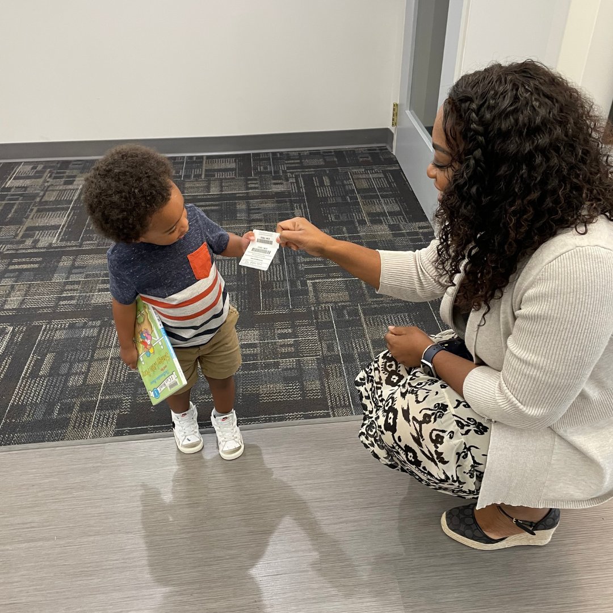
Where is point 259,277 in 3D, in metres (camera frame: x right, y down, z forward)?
(-0.19, -0.11, 2.24)

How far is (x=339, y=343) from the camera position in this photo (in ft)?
6.29

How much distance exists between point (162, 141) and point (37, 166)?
2.29 feet

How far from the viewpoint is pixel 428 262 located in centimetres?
133

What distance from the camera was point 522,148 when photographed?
0.86m

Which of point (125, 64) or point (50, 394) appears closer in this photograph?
point (50, 394)

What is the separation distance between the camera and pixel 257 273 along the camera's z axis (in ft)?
7.42

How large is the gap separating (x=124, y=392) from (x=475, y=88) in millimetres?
1329

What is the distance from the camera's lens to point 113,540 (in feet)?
4.43

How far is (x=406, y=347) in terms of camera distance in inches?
49.2

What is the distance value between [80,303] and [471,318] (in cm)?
154

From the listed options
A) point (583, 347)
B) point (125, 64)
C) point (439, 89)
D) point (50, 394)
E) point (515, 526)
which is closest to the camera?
point (583, 347)

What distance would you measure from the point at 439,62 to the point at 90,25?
1707mm

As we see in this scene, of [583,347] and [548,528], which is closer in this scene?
[583,347]

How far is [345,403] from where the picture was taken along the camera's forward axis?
1691 millimetres

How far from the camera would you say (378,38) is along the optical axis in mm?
2906

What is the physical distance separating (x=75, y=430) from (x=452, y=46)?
188 cm

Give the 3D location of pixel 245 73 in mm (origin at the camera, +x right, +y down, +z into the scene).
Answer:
(-321, -1224, 2975)

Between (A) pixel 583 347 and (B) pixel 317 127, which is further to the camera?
(B) pixel 317 127

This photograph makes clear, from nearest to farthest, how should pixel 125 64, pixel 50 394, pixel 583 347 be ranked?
pixel 583 347 → pixel 50 394 → pixel 125 64

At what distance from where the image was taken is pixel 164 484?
1.47 metres

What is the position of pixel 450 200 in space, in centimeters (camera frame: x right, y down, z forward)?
(24, -18, 96)

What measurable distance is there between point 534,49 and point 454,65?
291 millimetres
